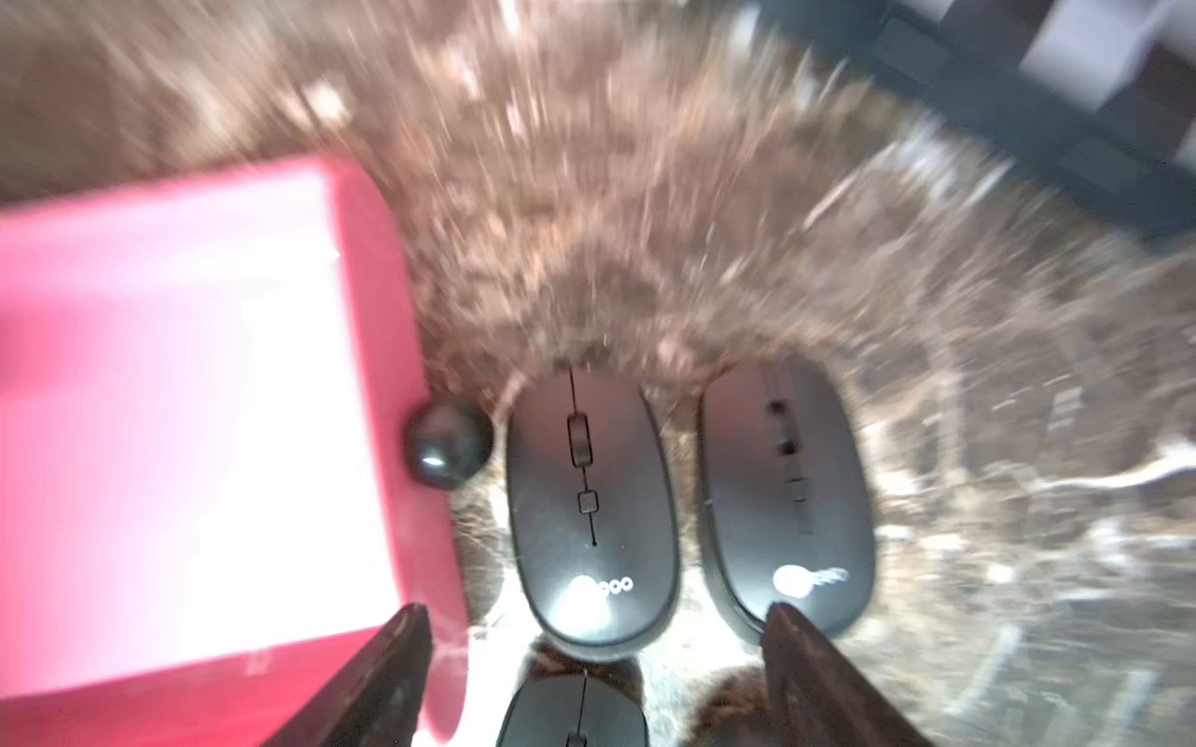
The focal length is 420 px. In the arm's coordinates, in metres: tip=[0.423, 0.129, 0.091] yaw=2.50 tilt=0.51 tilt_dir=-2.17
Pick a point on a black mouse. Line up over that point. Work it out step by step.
Black mouse: pixel (587, 475)
Going straight down, the gripper lands at: (597, 556)
Gap right in the image: about -0.004 m
Gap up in the image: about 0.024 m
Image right, in the arm's axes = (cos(yaw), sin(yaw)) = (cos(2.50), sin(2.50)) = (-0.801, 0.598)
Image up, in the arm's axes = (-sin(yaw), cos(yaw)) = (-0.598, -0.801)
Move = gap right * image right + gap up * image up = -0.004 * (-0.801, 0.598) + 0.024 * (-0.598, -0.801) = (-0.011, -0.022) m
Target = tip + move = (0.423, 0.129) + (-0.011, -0.022) = (0.412, 0.107) m
Distance to move = sqrt((-0.011)^2 + (-0.022)^2) = 0.025 m
Lined up already (within 0.02 m)? 0.025 >= 0.02, so no
